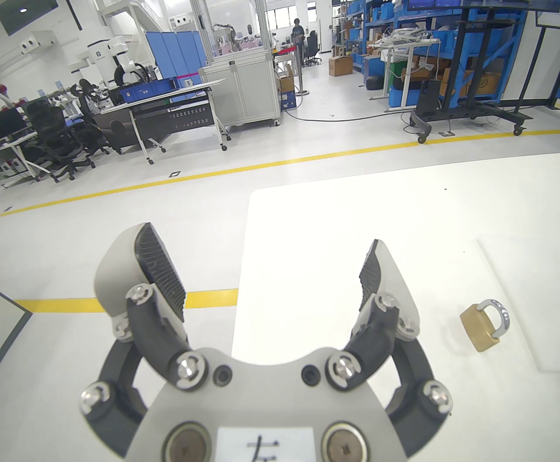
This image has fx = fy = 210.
> depth from camera for the padlock at column 478, row 327
Give it in meters. Use a full sentence.
The depth of the padlock at column 478, row 327 is 0.22 meters.
> Distance from camera to pixel column 277, row 219: does it exceed 0.3 meters? Answer yes or no.
yes
> What is the distance between pixel column 76, row 67 and pixel column 470, row 352, measured point to point (meters)? Use a full sentence.
Pixel column 76, row 67 and pixel column 470, row 352 are 4.11 meters apart.
> What is the distance between the camera and pixel column 331, row 28 (meters)? Use a full sentence.
Along the camera's viewing axis, pixel column 331, row 28 is 4.86 meters out.
> Is pixel column 470, row 352 more remote from the camera than pixel column 163, row 58? Answer yes or no.
no
> The padlock at column 478, row 327 is how far from pixel column 163, row 58 (meters)? Use a full sentence.
As the crow flies, pixel column 163, row 58 to the padlock at column 478, row 327 is 4.30 meters.
> From this vantage point, how far off is pixel column 213, row 107 (meters)? Use a full sentence.
The distance from the camera to pixel column 213, row 107 is 2.20 meters.
> What distance is pixel column 169, row 27 from the camera at (meters)? Use a full sentence.
Along the camera's viewing axis, pixel column 169, row 27 is 3.86 meters out.
